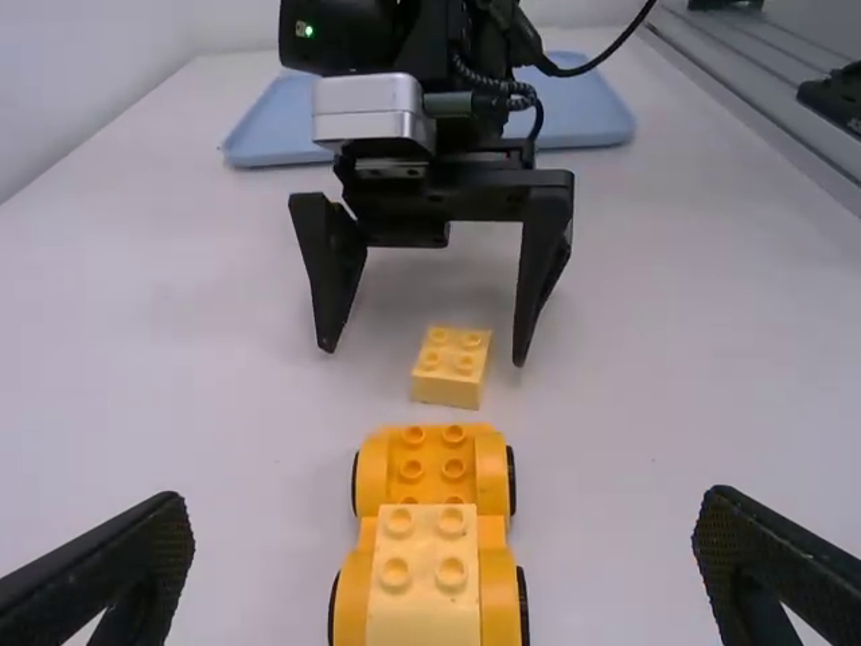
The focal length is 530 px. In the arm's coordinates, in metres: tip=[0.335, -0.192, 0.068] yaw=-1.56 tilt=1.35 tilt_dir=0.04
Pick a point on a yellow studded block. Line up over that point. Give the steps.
Yellow studded block: at (450, 369)
Going straight down, the gripper lands: below the image
Offset right in the image ≈ -0.007 m
Offset up in the image ≈ 0.125 m
Image right, in the arm's axes = (cos(yaw), sin(yaw)) = (cos(-1.56), sin(-1.56)) = (0.011, -1.000)
Image up, in the arm's axes = (-sin(yaw), cos(yaw)) = (1.000, 0.011)
Move = offset right · image right + offset up · image up = -0.007 · (0.011, -1.000) + 0.125 · (1.000, 0.011) = (0.125, 0.008) m
Target = tip + move = (0.335, -0.192) + (0.125, 0.008) = (0.460, -0.184) m
Length of the move = √(0.125² + 0.008²) = 0.125 m
Already lined up (within 0.02 m)? 0.125 ≥ 0.02, so no
